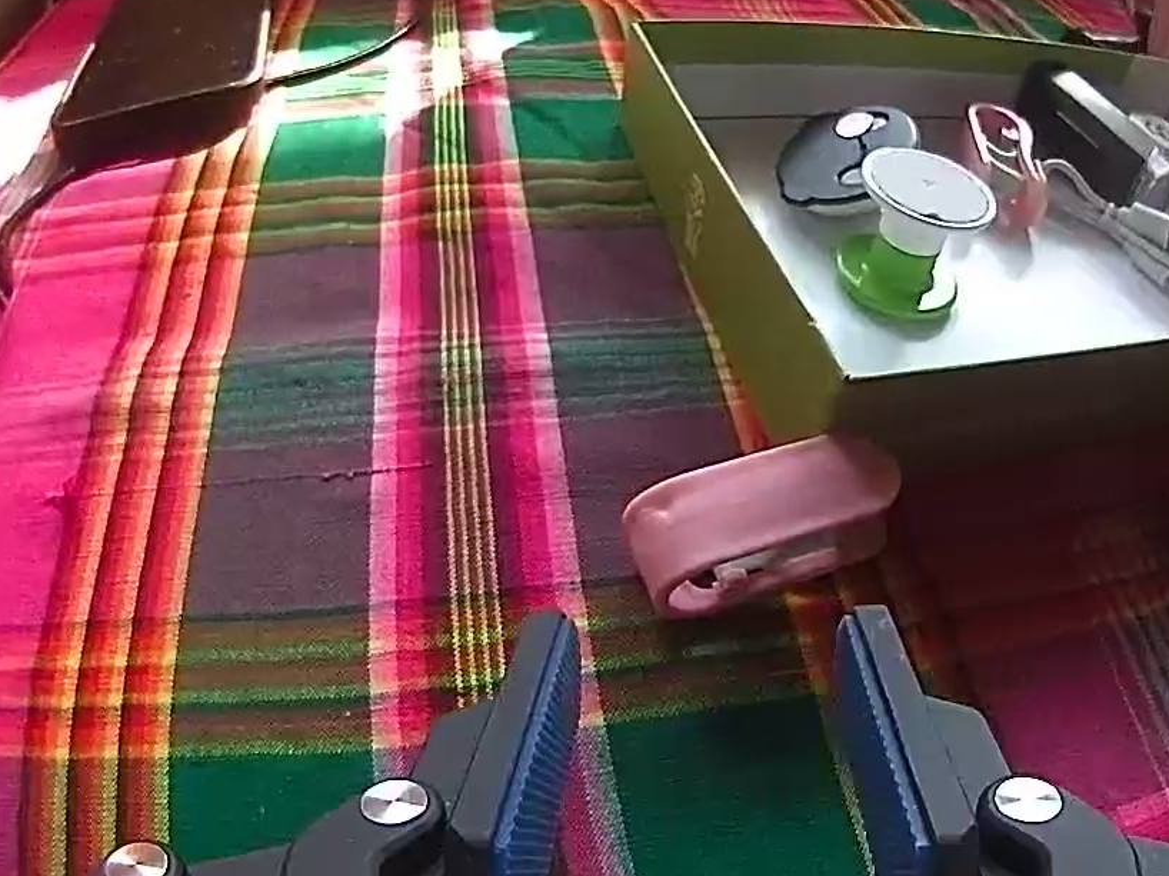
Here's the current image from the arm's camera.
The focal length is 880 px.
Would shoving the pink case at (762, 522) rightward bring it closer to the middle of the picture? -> no
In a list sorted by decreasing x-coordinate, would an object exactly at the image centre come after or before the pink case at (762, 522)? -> after
